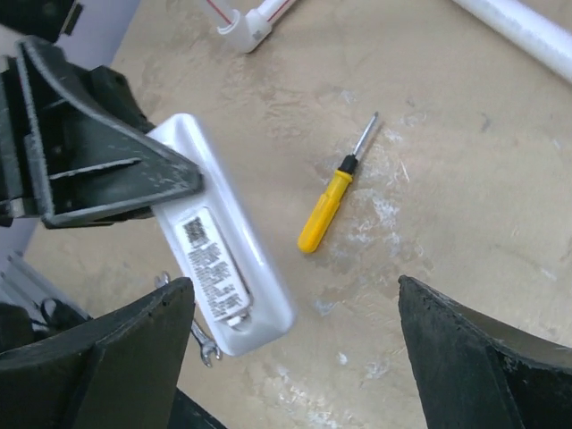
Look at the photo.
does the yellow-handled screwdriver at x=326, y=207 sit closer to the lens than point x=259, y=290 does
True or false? false
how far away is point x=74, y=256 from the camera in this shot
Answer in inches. 22.6
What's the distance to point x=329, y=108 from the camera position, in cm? 40.6
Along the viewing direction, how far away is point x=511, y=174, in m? 0.294
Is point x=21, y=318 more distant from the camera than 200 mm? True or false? true
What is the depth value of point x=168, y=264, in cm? 46.6
